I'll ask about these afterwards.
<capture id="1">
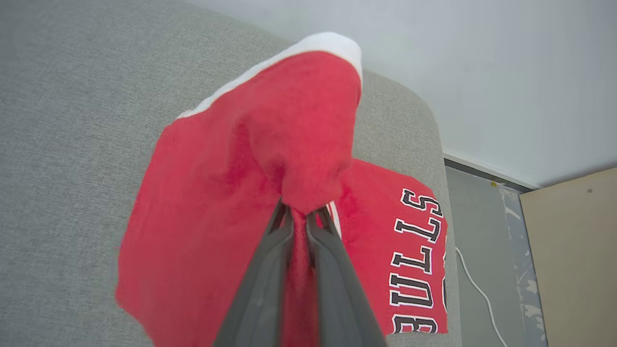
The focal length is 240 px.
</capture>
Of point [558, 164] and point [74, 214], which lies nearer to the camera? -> point [74, 214]
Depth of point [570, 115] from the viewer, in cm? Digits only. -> 54.8
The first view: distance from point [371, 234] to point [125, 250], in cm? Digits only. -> 20.1
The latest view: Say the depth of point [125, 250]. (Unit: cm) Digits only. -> 17.3
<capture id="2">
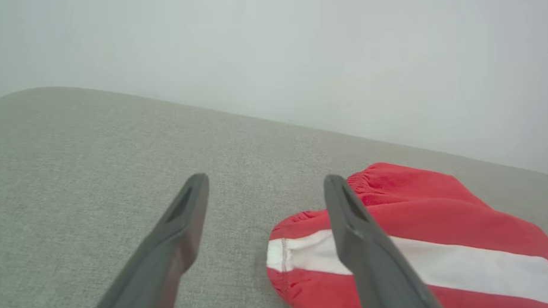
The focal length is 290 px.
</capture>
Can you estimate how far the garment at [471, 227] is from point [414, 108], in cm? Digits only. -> 50.6
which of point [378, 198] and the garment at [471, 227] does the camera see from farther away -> point [378, 198]
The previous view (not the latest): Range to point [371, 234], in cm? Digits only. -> 21.7
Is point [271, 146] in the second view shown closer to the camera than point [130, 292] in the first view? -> nope
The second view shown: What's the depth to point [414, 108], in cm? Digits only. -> 67.8
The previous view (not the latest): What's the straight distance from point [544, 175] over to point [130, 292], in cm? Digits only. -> 114.5
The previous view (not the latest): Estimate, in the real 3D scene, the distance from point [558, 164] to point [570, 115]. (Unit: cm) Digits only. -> 26.0
